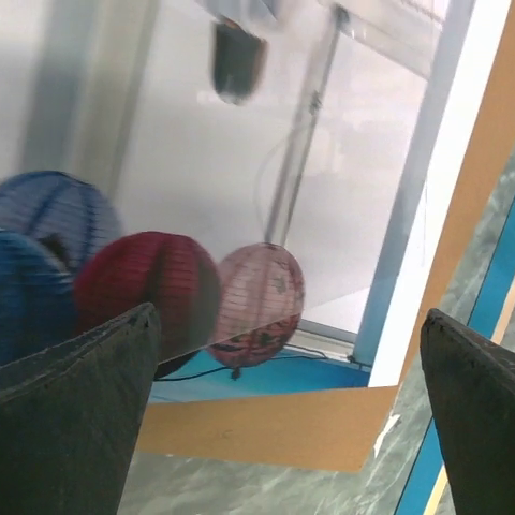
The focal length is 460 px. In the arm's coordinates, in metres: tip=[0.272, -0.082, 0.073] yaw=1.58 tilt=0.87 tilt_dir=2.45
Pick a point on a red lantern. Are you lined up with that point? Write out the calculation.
Red lantern: pixel (153, 267)
Going straight down, the gripper lands at: (209, 271)
Offset right in the image ≈ -0.023 m
Offset up in the image ≈ 0.005 m
Image right, in the arm's axes = (cos(yaw), sin(yaw)) = (cos(1.58), sin(1.58)) = (-0.009, 1.000)
Image up, in the arm's axes = (-sin(yaw), cos(yaw)) = (-1.000, -0.009)
Move = offset right × image right + offset up × image up = -0.023 × (-0.009, 1.000) + 0.005 × (-1.000, -0.009) = (-0.005, -0.023) m
Goal = tip + move = (0.272, -0.082) + (-0.005, -0.023) = (0.267, -0.105) m
Length of the move = √((-0.005)² + (-0.023)²) = 0.024 m
Lined up (within 0.02 m)? 0.024 ≥ 0.02, so no
